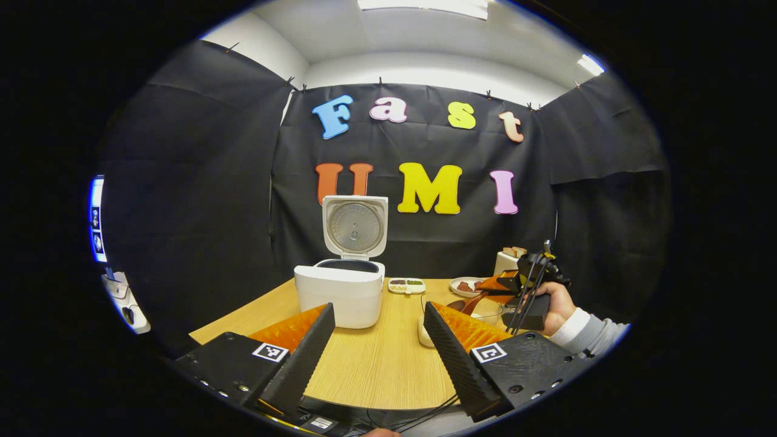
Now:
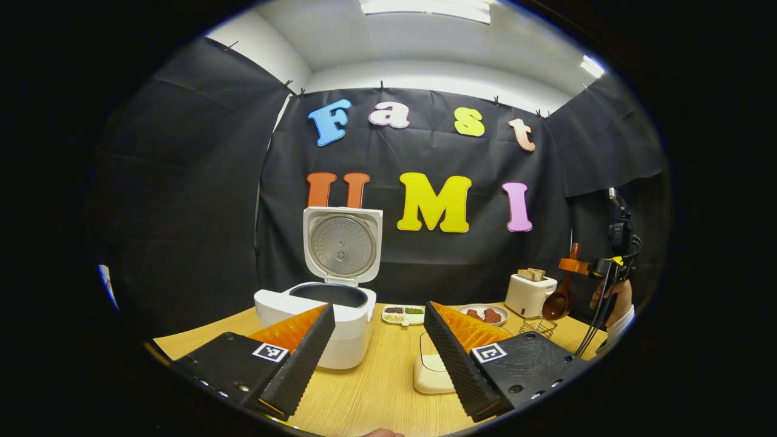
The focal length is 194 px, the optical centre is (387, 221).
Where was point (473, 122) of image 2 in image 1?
[465, 116]
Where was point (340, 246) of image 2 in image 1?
[353, 227]
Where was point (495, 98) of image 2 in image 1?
[488, 92]
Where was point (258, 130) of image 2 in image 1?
[265, 126]
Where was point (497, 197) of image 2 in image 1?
[485, 183]
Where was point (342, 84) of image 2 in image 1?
[342, 79]
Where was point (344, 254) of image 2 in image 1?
[357, 234]
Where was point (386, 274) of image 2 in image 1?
[390, 250]
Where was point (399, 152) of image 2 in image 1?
[397, 144]
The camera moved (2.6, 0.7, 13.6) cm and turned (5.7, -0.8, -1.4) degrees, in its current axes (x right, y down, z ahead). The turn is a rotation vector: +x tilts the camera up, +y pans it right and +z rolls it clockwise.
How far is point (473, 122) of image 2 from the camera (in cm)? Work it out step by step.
In image 1: (465, 116)
Lens distortion: too large to triangulate
Depth ≈ 90.7 cm
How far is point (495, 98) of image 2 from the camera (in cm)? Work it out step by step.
In image 1: (488, 92)
Lens distortion: too large to triangulate
Depth ≈ 91.9 cm
